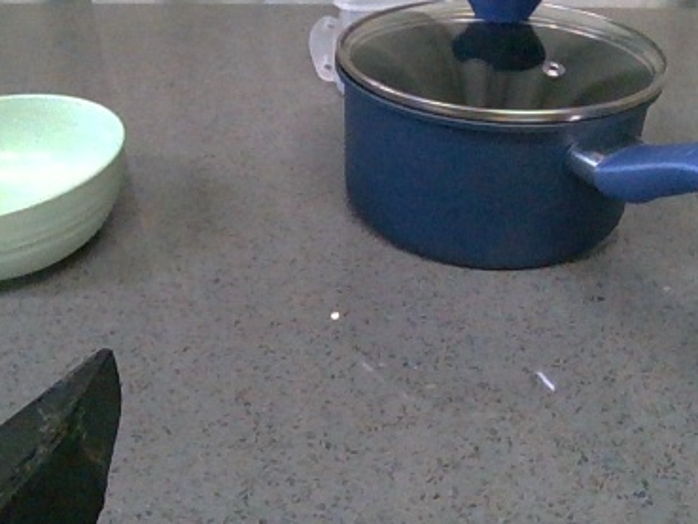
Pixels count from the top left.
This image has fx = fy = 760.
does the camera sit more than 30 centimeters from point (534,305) Yes
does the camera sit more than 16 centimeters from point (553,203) Yes
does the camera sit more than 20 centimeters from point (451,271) Yes
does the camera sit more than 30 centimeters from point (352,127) Yes
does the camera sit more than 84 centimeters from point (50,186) No
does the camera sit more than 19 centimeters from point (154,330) Yes
